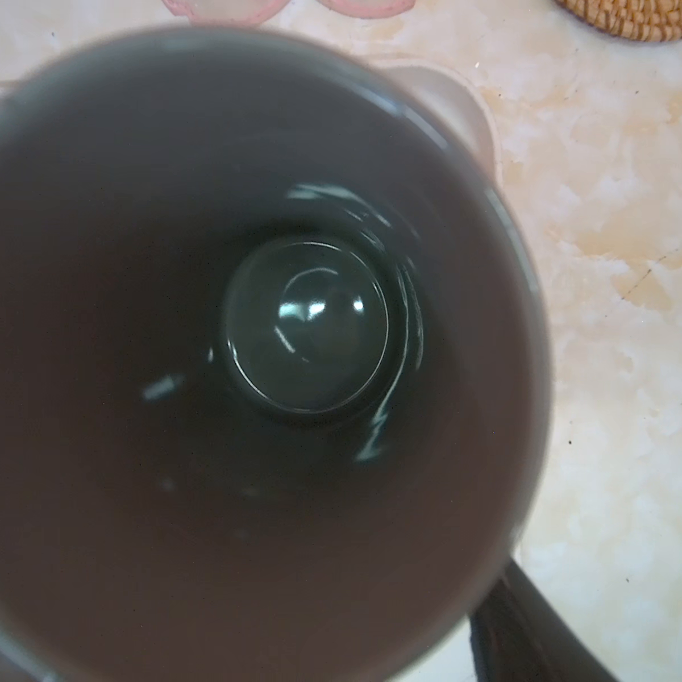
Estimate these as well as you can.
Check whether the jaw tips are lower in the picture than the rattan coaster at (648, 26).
Yes.
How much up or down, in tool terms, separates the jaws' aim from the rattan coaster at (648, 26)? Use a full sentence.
From the hand camera's perspective, the rattan coaster is offset from the gripper centerline by 11.9 cm up.
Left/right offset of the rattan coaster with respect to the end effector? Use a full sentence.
The TCP must translate sideways to align with the rattan coaster, by 11.9 cm to the right.
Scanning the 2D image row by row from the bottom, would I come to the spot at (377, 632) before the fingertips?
Yes.
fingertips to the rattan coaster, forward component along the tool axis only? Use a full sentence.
For the fingertips to be even with the rattan coaster, the arm must advance 12.3 cm.
